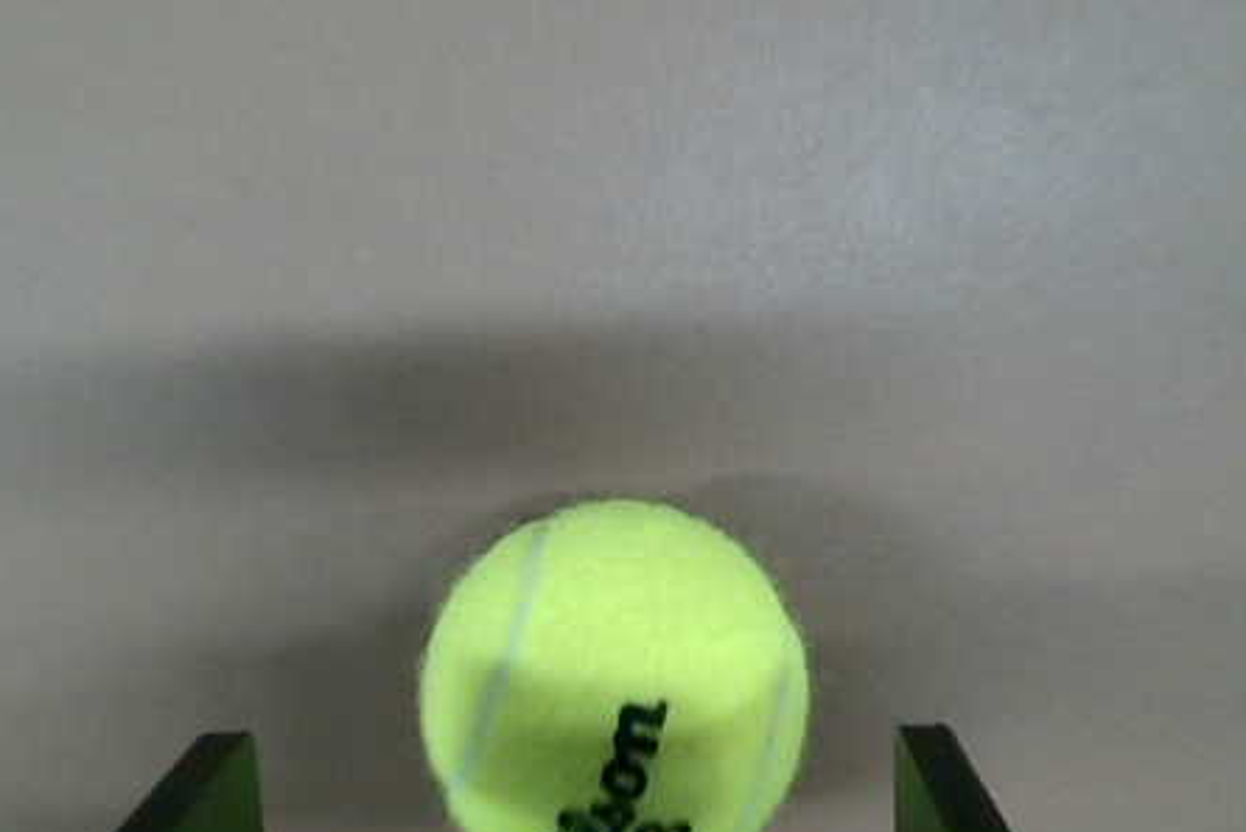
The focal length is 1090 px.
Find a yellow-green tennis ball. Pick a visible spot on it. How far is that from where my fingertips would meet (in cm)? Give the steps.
Where the fingertips would meet: pixel (579, 754), depth ≈ 16.4 cm
Yellow-green tennis ball: pixel (617, 656), depth ≈ 18.0 cm
Forward = object depth - fingertip depth = 18.0 - 16.4 = 1.6 cm
Right of the fingertips ≈ 0.5 cm
Down from the fingertips ≈ -1.0 cm
Distance = √(forward² + right² + down²) = √(1.6² + 0.5² + (-1.0)²) = 2.0 cm
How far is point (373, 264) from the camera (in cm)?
22.0
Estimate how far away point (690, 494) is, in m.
0.222
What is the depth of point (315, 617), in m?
0.225
